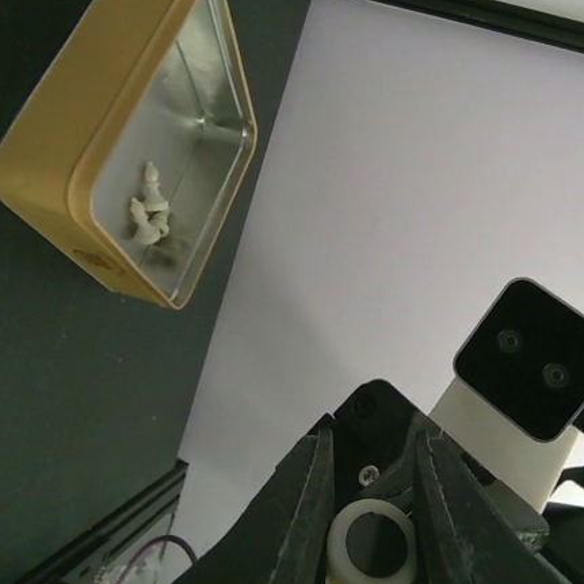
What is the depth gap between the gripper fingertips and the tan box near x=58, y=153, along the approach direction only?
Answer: 19.8 centimetres
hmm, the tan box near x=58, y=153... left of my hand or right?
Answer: Left
